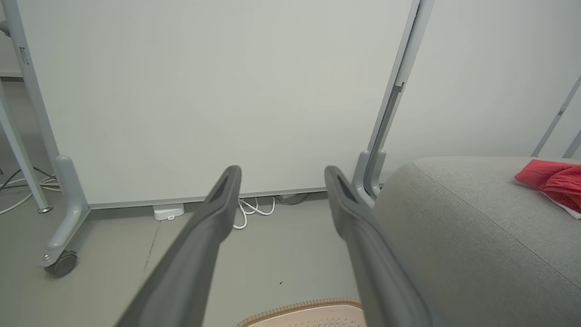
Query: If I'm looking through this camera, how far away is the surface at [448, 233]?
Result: Roughly 439 mm.
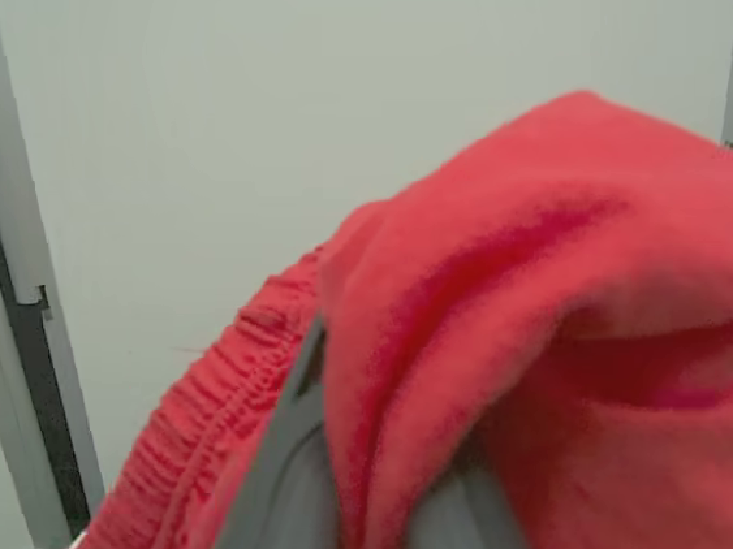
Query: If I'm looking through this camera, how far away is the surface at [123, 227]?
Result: Roughly 562 mm.
